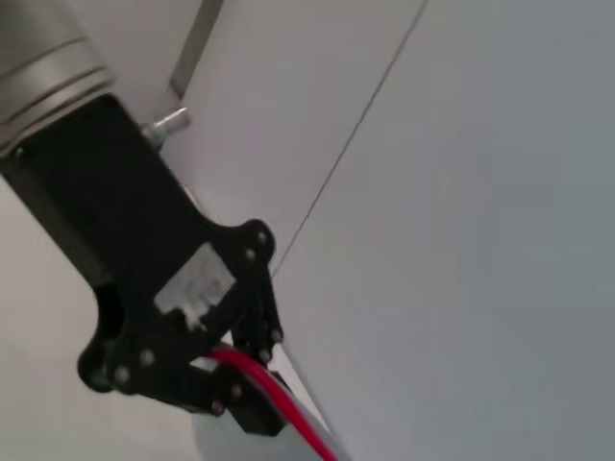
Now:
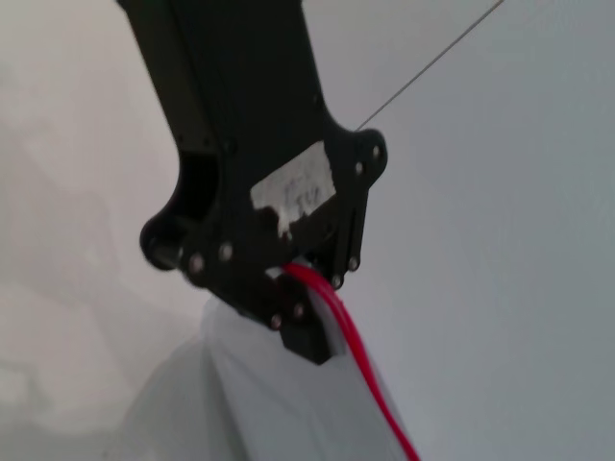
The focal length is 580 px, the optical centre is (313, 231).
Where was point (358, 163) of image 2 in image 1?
[249, 249]
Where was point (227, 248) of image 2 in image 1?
[148, 354]
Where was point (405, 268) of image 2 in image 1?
[377, 339]
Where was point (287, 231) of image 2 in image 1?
[200, 324]
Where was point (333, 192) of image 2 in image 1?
[233, 280]
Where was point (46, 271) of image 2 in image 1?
[36, 442]
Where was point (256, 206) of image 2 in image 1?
[163, 312]
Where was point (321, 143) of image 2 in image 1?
[207, 244]
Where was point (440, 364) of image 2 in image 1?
[435, 419]
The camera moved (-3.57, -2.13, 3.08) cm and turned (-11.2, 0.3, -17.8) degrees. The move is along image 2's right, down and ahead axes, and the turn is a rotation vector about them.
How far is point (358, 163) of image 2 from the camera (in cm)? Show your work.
Same point in image 1: (249, 249)
Lens distortion: small
With the camera's turn undone = (249, 249) rotated by (11.2, -0.3, 17.8) degrees = (260, 115)
Disparity in x = 260 − 358 = -98 px
Pixels from centre = 260 − 313 = -53 px
Depth = (focal length × move right − pixels from centre × move ahead) / disparity = (580 × (-3.57) − (-53) × 3.08) / (-98) = (-2070.6 − (-163.24)) / (-98) = -1907.36 / (-98) = 19.5 cm
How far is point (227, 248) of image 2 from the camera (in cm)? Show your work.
Same point in image 1: (148, 354)
Lens distortion: small
With the camera's turn undone = (148, 354) rotated by (11.2, -0.3, 17.8) degrees = (135, 185)
Disparity in x = 135 − 227 = -92 px
Pixels from centre = 135 − 313 = -178 px
Depth = (focal length × move right − pixels from centre × move ahead) / disparity = (580 × (-3.57) − (-178) × 3.08) / (-92) = (-2070.6 − (-548.24)) / (-92) = -1522.36 / (-92) = 16.5 cm
